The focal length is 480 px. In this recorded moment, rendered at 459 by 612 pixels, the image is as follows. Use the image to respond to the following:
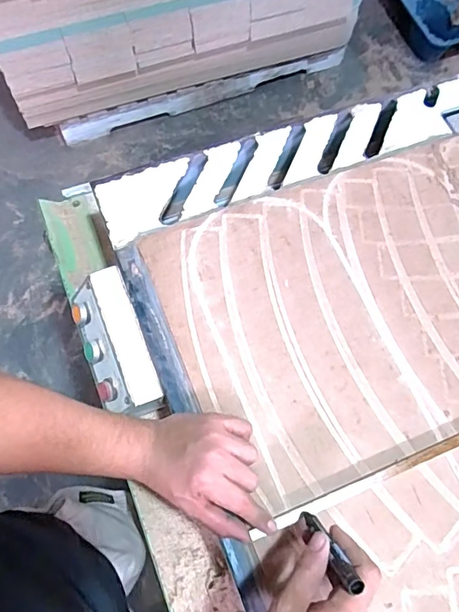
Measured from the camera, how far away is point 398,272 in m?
0.630

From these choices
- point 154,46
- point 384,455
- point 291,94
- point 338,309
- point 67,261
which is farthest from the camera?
point 291,94

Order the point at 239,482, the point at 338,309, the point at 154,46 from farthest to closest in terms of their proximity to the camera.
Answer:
the point at 154,46
the point at 338,309
the point at 239,482

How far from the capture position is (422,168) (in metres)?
0.694

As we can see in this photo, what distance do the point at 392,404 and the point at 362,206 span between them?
0.274 metres

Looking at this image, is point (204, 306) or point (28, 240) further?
point (28, 240)

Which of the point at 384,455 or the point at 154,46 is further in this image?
the point at 154,46

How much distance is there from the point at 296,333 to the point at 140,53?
1.262 meters

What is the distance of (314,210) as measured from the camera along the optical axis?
658 millimetres

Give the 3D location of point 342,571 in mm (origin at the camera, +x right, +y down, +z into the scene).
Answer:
(96, 223, 404)

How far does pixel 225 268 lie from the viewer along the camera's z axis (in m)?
0.617

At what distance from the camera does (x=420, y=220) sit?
65.9 cm

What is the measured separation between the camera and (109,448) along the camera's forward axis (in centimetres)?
47.3

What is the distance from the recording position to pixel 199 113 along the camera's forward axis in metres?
1.817

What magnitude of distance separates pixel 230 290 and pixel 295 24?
139.6 cm

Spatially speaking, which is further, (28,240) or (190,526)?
(28,240)

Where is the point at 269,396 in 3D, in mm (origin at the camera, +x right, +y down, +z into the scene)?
(47, 106, 563)

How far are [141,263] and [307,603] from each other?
0.415 m

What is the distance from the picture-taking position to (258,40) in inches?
64.15

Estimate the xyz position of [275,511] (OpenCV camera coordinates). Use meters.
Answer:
(0.050, 0.223, 0.520)

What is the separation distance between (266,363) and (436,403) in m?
0.208

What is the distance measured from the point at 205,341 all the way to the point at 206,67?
1.373m

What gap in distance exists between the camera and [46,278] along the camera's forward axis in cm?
150.1
